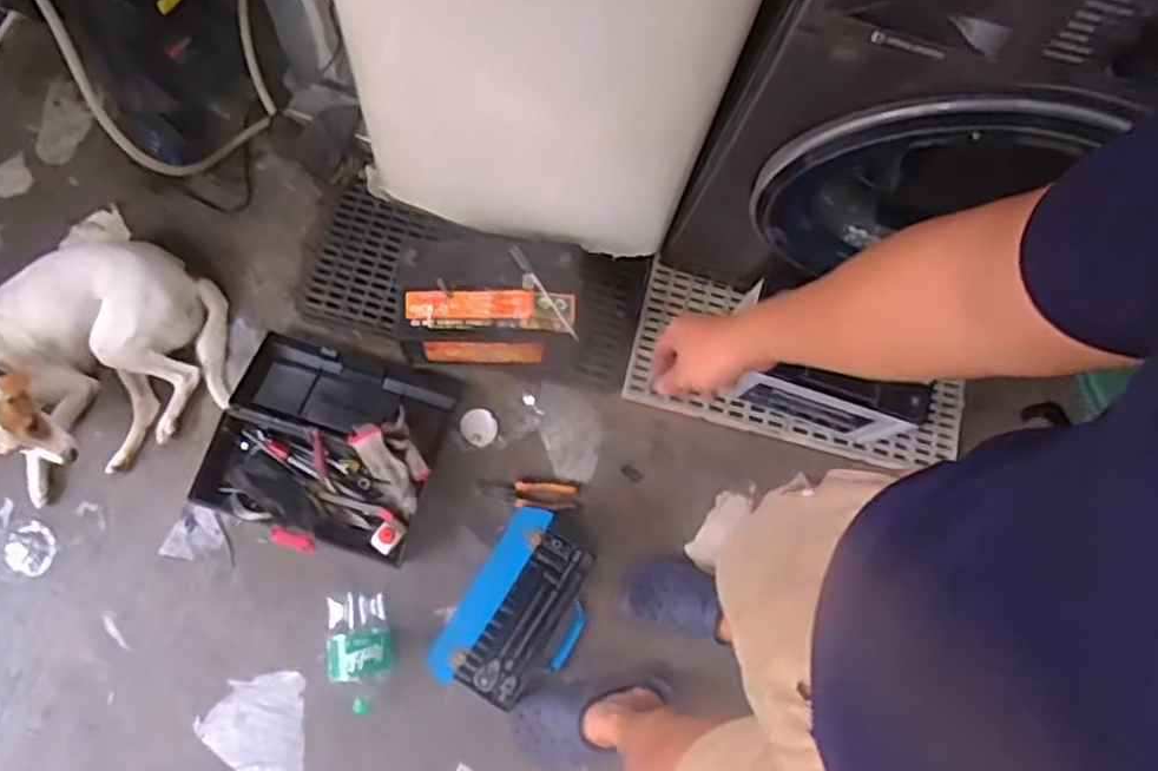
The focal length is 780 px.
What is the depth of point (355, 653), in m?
1.245
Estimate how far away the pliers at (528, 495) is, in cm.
136.5
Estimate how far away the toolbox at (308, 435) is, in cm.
136.5
